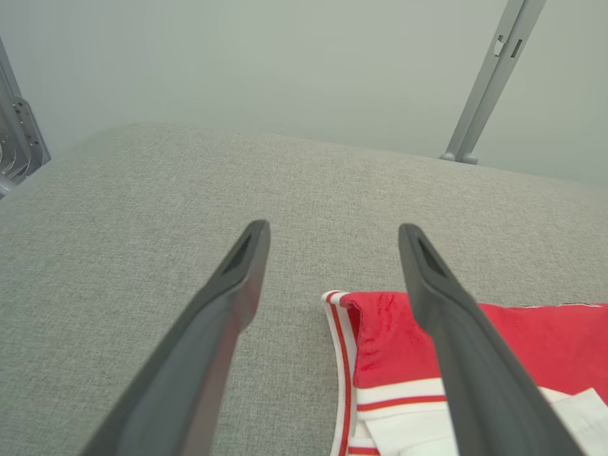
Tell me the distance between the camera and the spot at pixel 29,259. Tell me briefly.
Maybe 23.4 cm.
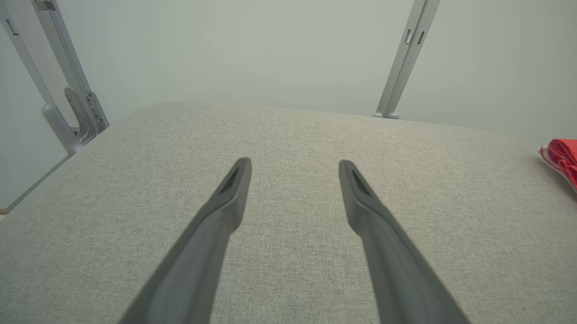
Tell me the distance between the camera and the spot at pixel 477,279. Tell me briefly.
Maybe 18.2 cm.
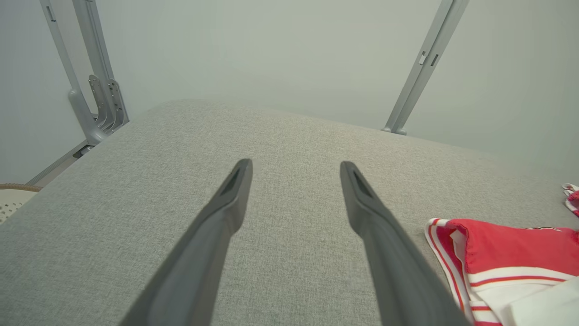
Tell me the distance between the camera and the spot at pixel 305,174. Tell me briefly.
Maybe 28.5 cm.
